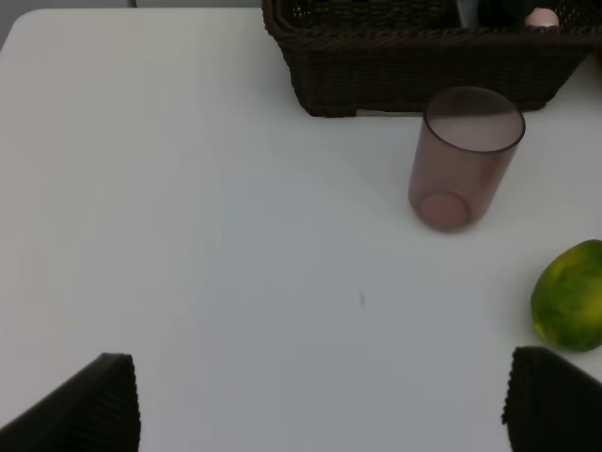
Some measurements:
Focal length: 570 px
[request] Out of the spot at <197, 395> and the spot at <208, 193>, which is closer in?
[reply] Going with the spot at <197, 395>.
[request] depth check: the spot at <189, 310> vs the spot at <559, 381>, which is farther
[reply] The more distant is the spot at <189, 310>.
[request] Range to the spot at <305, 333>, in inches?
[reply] Around 15.2 inches.
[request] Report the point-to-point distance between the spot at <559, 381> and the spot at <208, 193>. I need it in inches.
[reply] Straight line: 15.3 inches.
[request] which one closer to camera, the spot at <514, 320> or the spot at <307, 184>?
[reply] the spot at <514, 320>
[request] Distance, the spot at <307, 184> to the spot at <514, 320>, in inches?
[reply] Looks like 7.5 inches.
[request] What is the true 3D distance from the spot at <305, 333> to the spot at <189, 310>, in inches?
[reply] Best guess: 3.2 inches.
